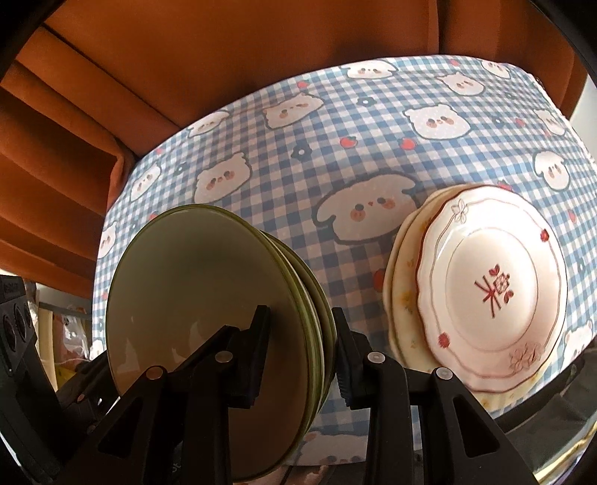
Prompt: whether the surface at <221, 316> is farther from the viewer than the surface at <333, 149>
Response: no

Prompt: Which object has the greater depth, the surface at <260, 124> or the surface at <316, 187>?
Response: the surface at <260, 124>

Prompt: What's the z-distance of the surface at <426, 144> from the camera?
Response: 0.240 metres

